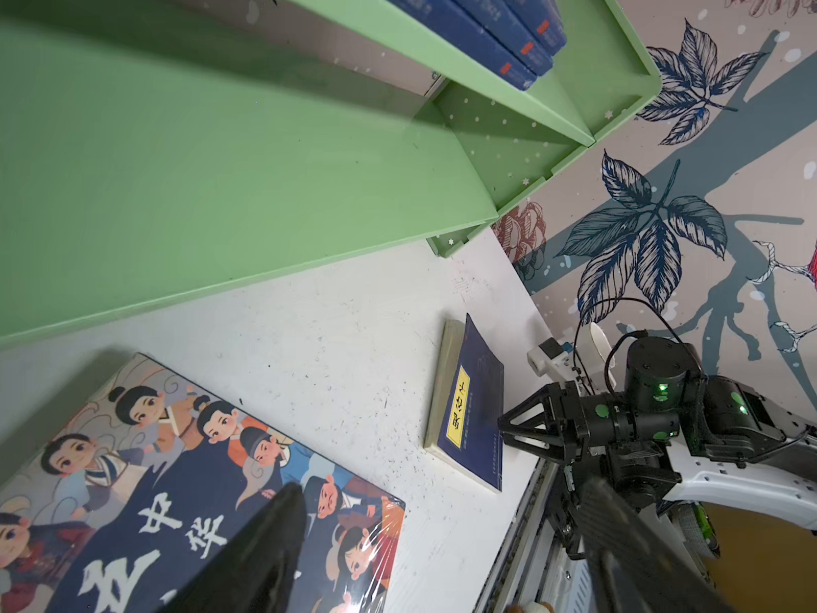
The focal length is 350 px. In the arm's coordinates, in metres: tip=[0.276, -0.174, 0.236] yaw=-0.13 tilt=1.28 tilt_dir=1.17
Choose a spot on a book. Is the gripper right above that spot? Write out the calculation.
Book: at (462, 439)
Spot straight below the gripper: (280, 546)
Gap right in the picture: about 0.229 m
Gap up in the picture: about 0.128 m
Picture right, in the arm's axes = (cos(yaw), sin(yaw)) = (cos(-0.13), sin(-0.13)) = (0.992, -0.130)
Picture up, in the arm's axes = (-sin(yaw), cos(yaw)) = (0.130, 0.992)
Move = gap right * picture right + gap up * picture up = 0.229 * (0.992, -0.130) + 0.128 * (0.130, 0.992) = (0.244, 0.097) m
New position = tip + move = (0.276, -0.174) + (0.244, 0.097) = (0.520, -0.077) m
Distance to move = sqrt(0.244^2 + 0.097^2) = 0.263 m
Lined up (within 0.02 m)? 0.263 >= 0.02, so no
